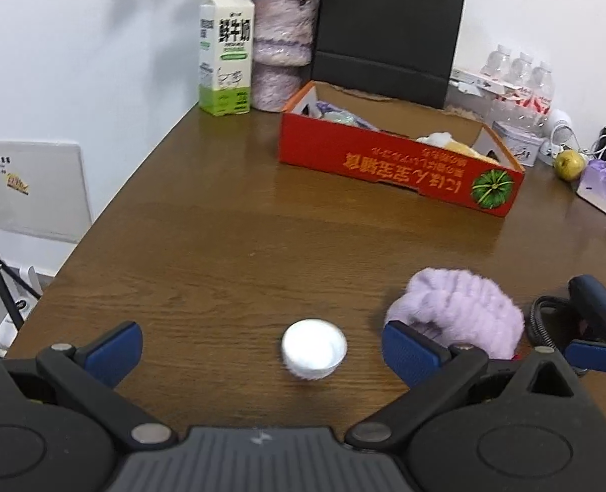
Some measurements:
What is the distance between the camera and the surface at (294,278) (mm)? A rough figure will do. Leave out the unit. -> 310
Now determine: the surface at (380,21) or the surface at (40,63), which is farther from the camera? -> surface at (40,63)
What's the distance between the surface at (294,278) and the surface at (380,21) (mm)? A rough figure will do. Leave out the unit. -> 505
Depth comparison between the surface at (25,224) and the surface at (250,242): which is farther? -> surface at (25,224)
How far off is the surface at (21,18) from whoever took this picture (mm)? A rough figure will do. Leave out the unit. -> 591
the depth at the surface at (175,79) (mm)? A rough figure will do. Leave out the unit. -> 723
